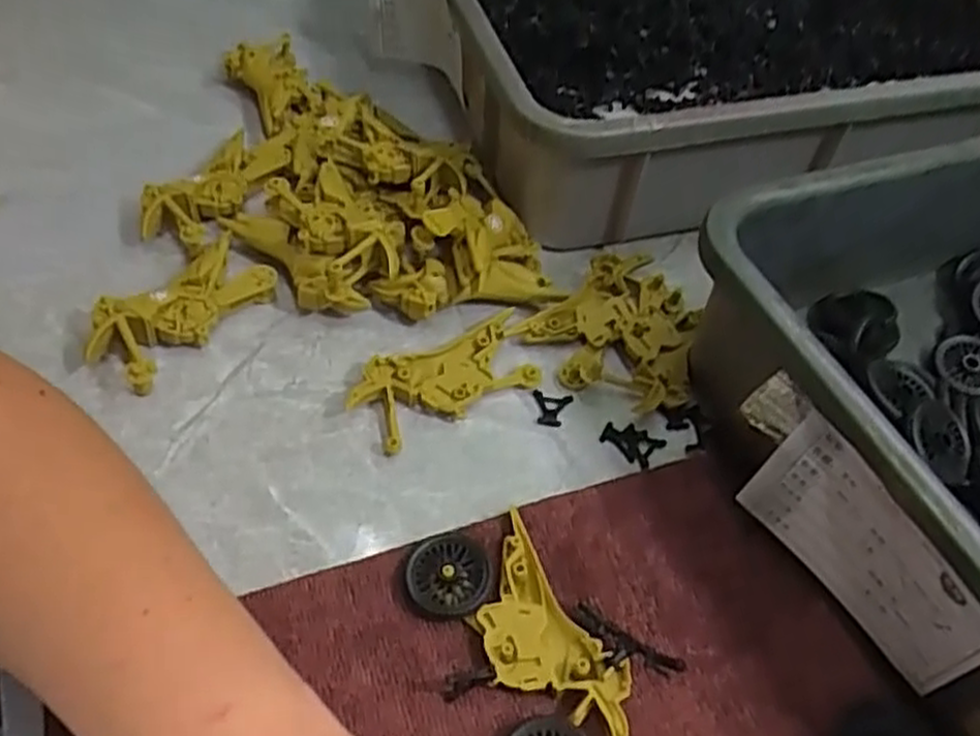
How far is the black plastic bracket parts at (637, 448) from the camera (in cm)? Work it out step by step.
Edges: (604, 426), (652, 453)
Actual span ≈ 2.8 cm
Span in pixels = √((652 − 604)² + (453 − 426)²) = 55 px
Focal length ≈ 820 px
Depth = focal length × actual span ÷ span in pixels = 820 × 2.8 ÷ 55 = 41.7 cm
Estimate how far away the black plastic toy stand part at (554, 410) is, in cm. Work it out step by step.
Edges: (532, 396), (573, 396)
Actual span ≈ 2.1 cm
Span in pixels = 573 − 532 = 41 px
Depth = focal length × actual span ÷ span in pixels = 820 × 2.1 ÷ 41 = 42.0 cm
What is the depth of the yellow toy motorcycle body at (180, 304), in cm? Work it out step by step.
Edges: (84, 357), (230, 242)
Actual span ≈ 9.8 cm
Span in pixels = √((230 − 84)² + (357 − 242)²) = 186 px
Depth = focal length × actual span ÷ span in pixels = 820 × 9.8 ÷ 186 = 43.2 cm
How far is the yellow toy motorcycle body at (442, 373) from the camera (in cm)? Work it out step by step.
Edges: (345, 406), (505, 329)
Actual span ≈ 9.2 cm
Span in pixels = √((505 − 345)² + (406 − 329)²) = 178 px
Depth = focal length × actual span ÷ span in pixels = 820 × 9.2 ÷ 178 = 42.4 cm
